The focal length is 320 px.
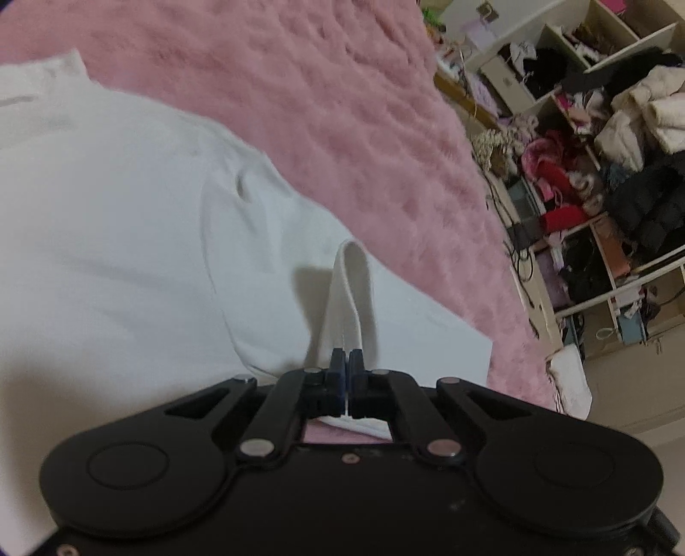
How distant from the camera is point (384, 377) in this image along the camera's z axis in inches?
4.12

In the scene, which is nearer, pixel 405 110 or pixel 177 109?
pixel 177 109

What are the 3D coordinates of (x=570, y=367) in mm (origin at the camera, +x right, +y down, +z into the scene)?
(530, 214, 628)

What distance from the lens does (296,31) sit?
35.8cm

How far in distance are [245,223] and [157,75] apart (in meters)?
0.17

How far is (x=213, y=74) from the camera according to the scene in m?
0.23

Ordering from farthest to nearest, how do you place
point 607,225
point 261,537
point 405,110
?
point 607,225 > point 405,110 > point 261,537

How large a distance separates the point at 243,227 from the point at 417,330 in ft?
0.52

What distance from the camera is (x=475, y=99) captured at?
31.99 inches

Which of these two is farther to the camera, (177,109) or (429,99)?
(429,99)

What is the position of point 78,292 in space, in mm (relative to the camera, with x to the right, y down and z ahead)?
(-133, 6, 112)

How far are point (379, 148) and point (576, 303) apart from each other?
1521 millimetres

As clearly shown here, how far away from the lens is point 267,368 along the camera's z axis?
174mm

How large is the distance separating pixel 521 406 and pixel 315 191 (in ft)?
0.72

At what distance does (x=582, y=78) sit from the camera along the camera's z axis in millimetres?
1215

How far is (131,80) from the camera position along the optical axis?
0.17m

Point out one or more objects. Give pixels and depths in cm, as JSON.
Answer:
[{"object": "white garment", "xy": [129, 223], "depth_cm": 14.2}, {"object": "fluffy pink blanket", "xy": [326, 94], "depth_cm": 31.6}]

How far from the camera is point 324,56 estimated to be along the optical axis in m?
0.37
